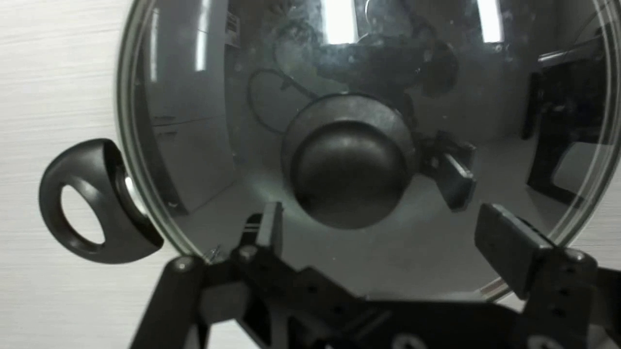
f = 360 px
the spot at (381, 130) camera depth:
14.1 centimeters
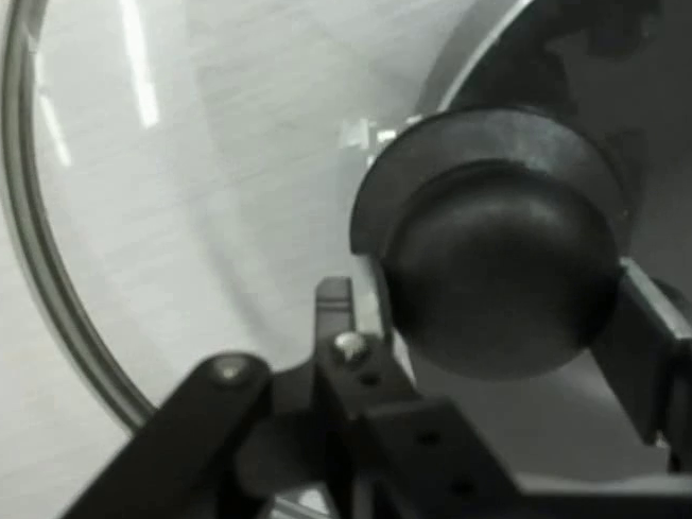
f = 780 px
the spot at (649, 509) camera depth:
9.5 centimeters
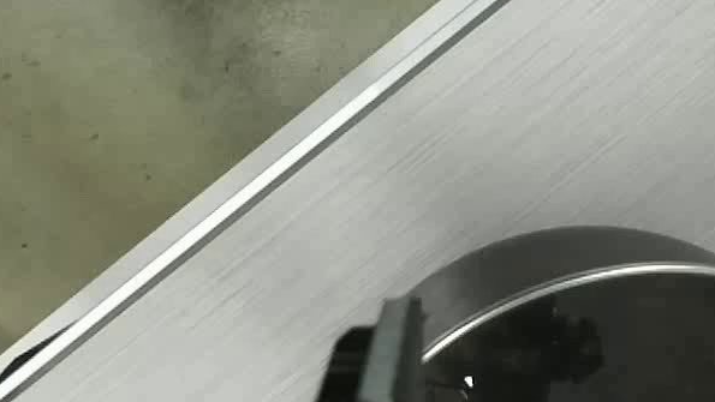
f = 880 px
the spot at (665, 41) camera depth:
38.0 centimeters
